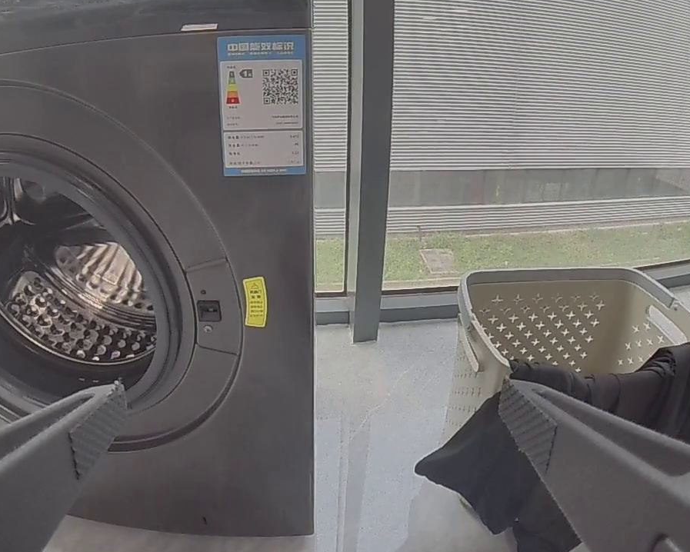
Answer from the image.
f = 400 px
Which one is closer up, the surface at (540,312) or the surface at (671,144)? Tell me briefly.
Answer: Going with the surface at (540,312).
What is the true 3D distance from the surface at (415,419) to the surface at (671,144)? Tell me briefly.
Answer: Roughly 118.7 cm in a straight line.
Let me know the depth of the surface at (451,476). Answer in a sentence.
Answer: The surface at (451,476) sits about 55.6 cm away.
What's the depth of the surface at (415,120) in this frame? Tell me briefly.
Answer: 94.7 cm, roughly.
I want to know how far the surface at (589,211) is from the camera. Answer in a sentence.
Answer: I'd estimate 115.6 cm.
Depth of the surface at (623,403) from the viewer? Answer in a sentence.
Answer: I'd say 49.2 cm.
